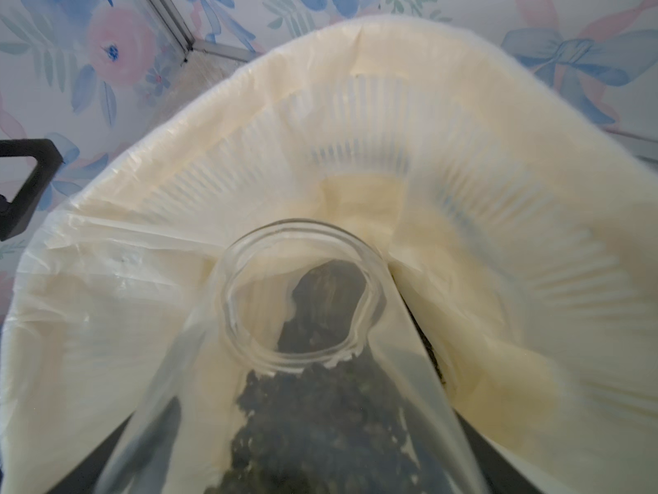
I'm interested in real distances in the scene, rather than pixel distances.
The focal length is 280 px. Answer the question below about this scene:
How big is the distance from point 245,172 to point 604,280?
0.173m

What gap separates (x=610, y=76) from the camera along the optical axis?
1.181ft

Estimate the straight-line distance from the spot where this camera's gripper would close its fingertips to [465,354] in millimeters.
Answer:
221

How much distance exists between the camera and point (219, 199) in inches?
6.75

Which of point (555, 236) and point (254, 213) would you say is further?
point (254, 213)

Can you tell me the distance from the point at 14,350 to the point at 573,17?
53.0 centimetres

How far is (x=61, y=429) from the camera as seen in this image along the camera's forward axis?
11.7 cm

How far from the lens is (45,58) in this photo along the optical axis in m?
0.412

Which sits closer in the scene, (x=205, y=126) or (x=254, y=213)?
(x=205, y=126)

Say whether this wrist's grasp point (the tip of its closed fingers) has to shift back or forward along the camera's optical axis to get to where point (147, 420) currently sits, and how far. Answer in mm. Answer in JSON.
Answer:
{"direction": "back", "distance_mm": 20}

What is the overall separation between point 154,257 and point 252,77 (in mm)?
114

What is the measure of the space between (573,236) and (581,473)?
9.2 centimetres

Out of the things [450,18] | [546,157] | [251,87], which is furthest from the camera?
[450,18]

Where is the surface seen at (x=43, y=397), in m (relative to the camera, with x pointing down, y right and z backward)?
(0.066, -0.134, -0.115)

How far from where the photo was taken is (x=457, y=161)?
15.2 centimetres

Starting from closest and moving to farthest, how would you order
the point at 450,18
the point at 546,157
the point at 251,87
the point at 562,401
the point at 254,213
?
1. the point at 546,157
2. the point at 251,87
3. the point at 562,401
4. the point at 254,213
5. the point at 450,18

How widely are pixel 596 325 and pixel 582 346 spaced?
0.016m

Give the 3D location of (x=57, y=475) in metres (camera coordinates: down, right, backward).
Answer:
(0.095, -0.120, -0.109)

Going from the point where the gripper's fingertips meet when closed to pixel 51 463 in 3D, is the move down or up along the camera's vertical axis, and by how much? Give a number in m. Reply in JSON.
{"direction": "down", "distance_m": 0.039}

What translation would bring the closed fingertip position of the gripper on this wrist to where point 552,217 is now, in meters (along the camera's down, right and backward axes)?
(-0.062, 0.098, -0.026)

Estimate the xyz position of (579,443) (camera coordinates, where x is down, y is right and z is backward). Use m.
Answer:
(0.081, 0.109, -0.135)

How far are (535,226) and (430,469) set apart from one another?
0.106m

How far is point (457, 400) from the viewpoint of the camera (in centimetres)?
28.1

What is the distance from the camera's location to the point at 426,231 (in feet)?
0.743

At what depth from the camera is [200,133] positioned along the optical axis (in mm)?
136

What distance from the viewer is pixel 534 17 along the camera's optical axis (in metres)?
0.337
